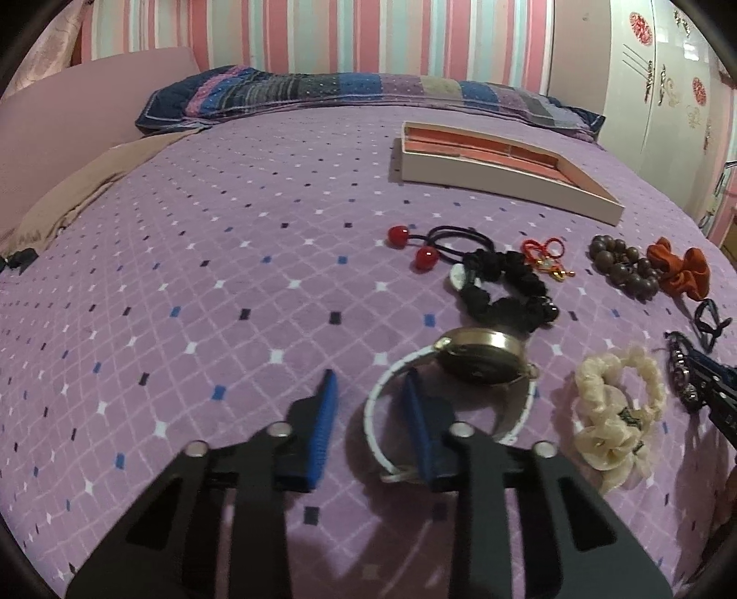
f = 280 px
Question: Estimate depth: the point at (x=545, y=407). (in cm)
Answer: ~11.6 cm

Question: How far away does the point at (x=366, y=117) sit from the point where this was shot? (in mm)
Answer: ~644 mm

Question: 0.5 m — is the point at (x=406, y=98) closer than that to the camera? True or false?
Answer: false

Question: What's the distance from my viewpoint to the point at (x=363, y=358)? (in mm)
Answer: ~137 mm

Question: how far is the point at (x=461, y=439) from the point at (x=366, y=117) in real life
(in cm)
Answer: ~78.2 cm

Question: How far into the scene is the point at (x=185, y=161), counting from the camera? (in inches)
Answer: ~17.5 in

